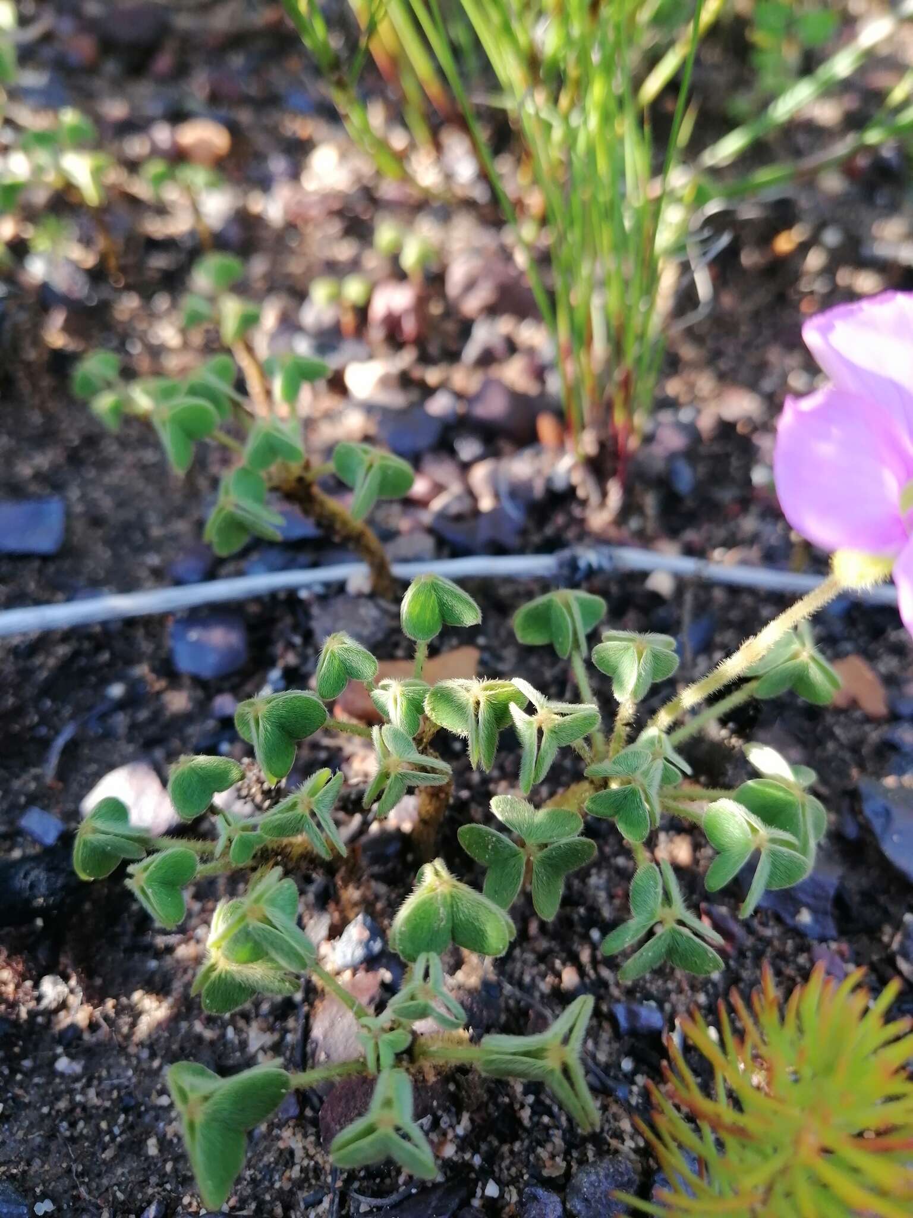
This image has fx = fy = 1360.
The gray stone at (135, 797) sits 195 mm from the camera.
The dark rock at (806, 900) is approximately 11 mm in width.
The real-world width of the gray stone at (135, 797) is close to 9 mm.
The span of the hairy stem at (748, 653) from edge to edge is 3 mm.
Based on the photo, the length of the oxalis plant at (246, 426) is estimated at 58 mm.
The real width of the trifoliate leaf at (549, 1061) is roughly 15 mm.
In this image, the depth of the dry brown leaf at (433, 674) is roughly 209 mm.
